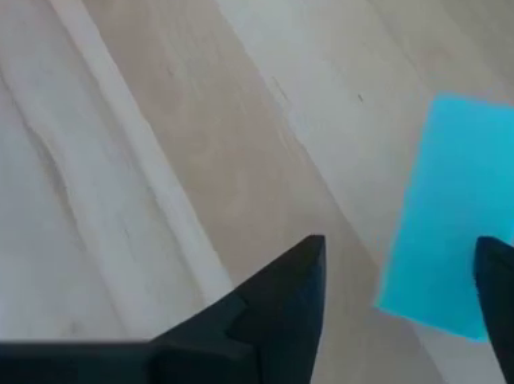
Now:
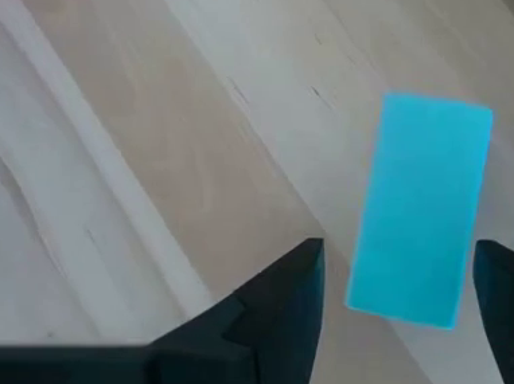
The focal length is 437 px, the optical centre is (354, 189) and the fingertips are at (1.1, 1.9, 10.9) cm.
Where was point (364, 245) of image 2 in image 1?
[397, 248]
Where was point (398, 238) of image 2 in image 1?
[436, 243]
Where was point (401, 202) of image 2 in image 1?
[441, 206]
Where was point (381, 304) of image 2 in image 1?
[412, 308]
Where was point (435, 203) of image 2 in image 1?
[476, 210]
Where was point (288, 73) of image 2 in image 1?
[333, 75]
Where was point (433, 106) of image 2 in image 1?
[483, 113]
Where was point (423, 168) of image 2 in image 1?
[467, 174]
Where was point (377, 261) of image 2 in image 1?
[409, 264]
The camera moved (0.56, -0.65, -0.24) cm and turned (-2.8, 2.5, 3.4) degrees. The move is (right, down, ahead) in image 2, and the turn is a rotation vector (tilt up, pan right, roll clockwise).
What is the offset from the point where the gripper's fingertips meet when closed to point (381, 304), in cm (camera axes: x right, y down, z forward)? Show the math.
In image 1: (412, 308)
Lens distortion: small
Corrected for the turn = (412, 308) rotated by (2.8, -2.5, -3.4) degrees = (398, 282)
Shift in y = 282 - 304 = -22 px
Pixels from centre = 282 - 189 = 93 px
Depth = (focal length × move down - pixels from centre × move ahead) / shift = (437 × (-0.65) - 93 × (-0.24)) / (-22) = (-284.05 - (-22.32)) / (-22) = -261.73 / (-22) = 11.9 cm
Right of the camera = (x - centre x) × depth / focal length = (381 - 354) × 11.9 / 437 = 0.7 cm
Down from the camera = (y - centre y) × depth / focal length = (304 - 189) × 11.9 / 437 = 3.1 cm
Offset = (right, down, depth) - fingertips = (0.7, 3.1, 11.9) - (1.1, 1.9, 10.9) = (-0.4, 1.2, 1.0) cm
Between the fingers? maybe
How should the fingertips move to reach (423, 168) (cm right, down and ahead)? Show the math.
In image 1: (467, 174)
Lens distortion: small
Corrected for the turn = (467, 174) rotated by (2.8, -2.5, -3.4) degrees = (446, 147)
Shift in x = 446 - 423 = 23 px
Pixels from centre = 446 - 354 = 92 px
Depth = (focal length × move right - pixels from centre × move ahead) / shift = (437 × 0.56 - 92 × (-0.24)) / 23 = (244.72 - (-22.08)) / 23 = 266.8 / 23 = 11.6 cm
Right of the camera = (x - centre x) × depth / focal length = (423 - 354) × 11.6 / 437 = 1.8 cm
Down from the camera = (y - centre y) × depth / focal length = (168 - 189) × 11.6 / 437 = -0.6 cm
Offset = (right, down, depth) - fingertips = (1.8, -0.6, 11.6) - (1.1, 1.9, 10.9) = (0.7, -2.5, 0.7) cm
Between the fingers? no
